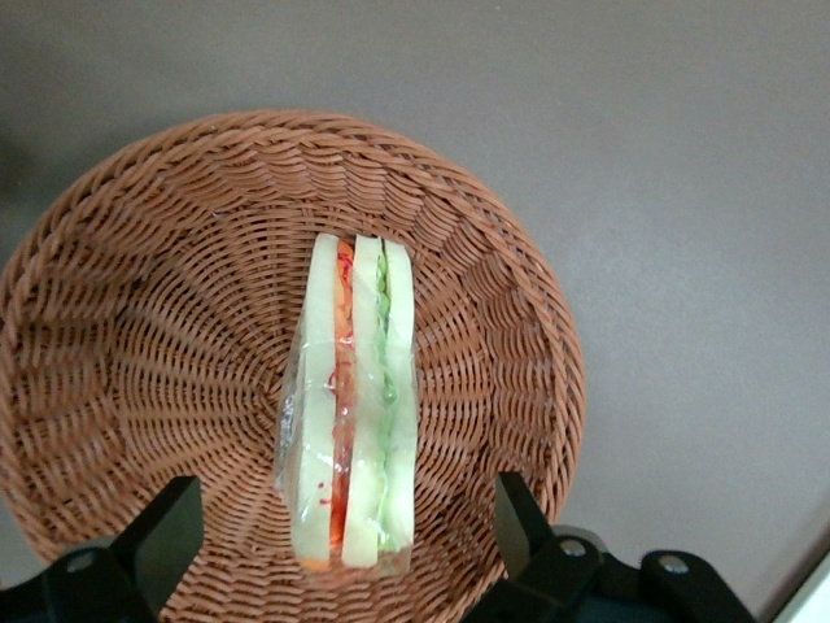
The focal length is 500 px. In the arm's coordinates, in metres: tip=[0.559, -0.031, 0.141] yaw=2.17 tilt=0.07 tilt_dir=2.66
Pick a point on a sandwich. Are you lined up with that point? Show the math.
Sandwich: pixel (352, 413)
Going straight down, the gripper lands at: (382, 442)
Error right in the picture ~ -0.012 m
Error up in the picture ~ 0.009 m
Picture right, in the arm's axes = (cos(yaw), sin(yaw)) = (cos(2.17), sin(2.17)) = (-0.564, 0.826)
Picture up, in the arm's axes = (-sin(yaw), cos(yaw)) = (-0.826, -0.564)
Move = error right * picture right + error up * picture up = -0.012 * (-0.564, 0.826) + 0.009 * (-0.826, -0.564) = (-0.001, -0.015) m
Goal = tip + move = (0.559, -0.031) + (-0.001, -0.015) = (0.558, -0.046) m
Distance to move = sqrt((-0.001)**2 + (-0.015)**2) = 0.015 m
Lined up (within 0.02 m)? 0.015 < 0.02, so yes
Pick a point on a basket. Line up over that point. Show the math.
Basket: pixel (144, 326)
Going straight down, the gripper lands at: (382, 442)
Error right in the picture ~ -0.131 m
Error up in the picture ~ 0.033 m
Picture right, in the arm's axes = (cos(yaw), sin(yaw)) = (cos(2.17), sin(2.17)) = (-0.564, 0.826)
Picture up, in the arm's axes = (-sin(yaw), cos(yaw)) = (-0.826, -0.564)
Move = error right * picture right + error up * picture up = -0.131 * (-0.564, 0.826) + 0.033 * (-0.826, -0.564) = (0.047, -0.127) m
Goal = tip + move = (0.559, -0.031) + (0.047, -0.127) = (0.606, -0.158) m
Distance to move = sqrt(0.047**2 + (-0.127)**2) = 0.135 m
Lined up before moving (within 0.02 m)? 0.135 >= 0.02, so no
